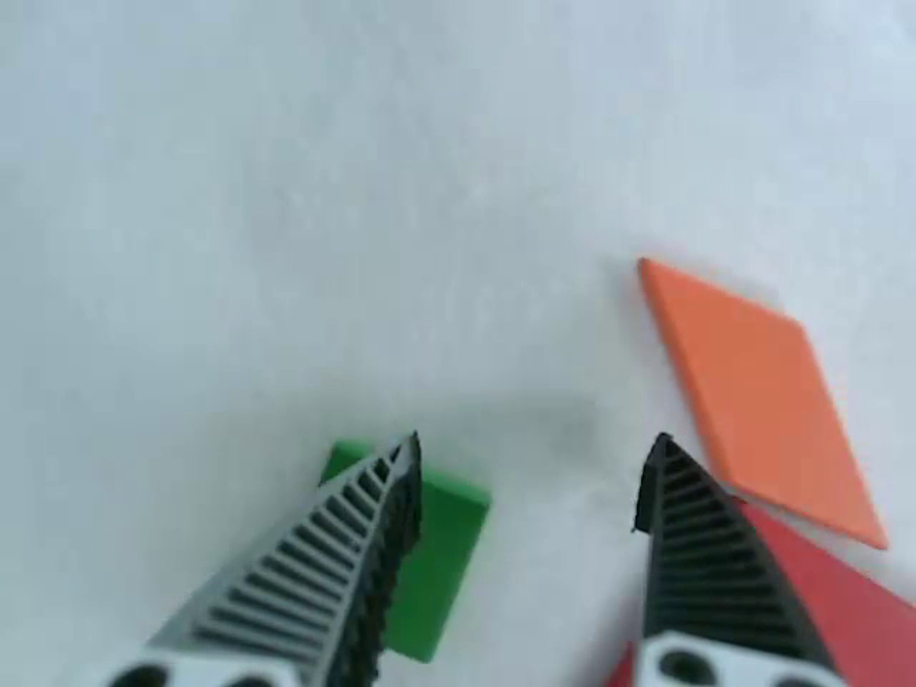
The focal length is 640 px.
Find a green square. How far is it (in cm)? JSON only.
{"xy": [437, 551], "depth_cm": 13.5}
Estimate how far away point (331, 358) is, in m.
0.144
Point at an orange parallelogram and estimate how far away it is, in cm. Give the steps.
Location: (750, 410)
Opposite edges: (698, 429), (823, 380)
Span in the image = √((823 − 698)² + (429 − 380)²) = 134 px
Real span ≈ 2.6 cm
Distance from the camera = focal length × real span ÷ span in the image = 640 × 2.6 ÷ 134 = 12.4 cm
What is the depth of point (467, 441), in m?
0.142
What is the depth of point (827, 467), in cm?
12.9
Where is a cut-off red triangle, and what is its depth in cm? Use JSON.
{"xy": [859, 600], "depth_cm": 12.7}
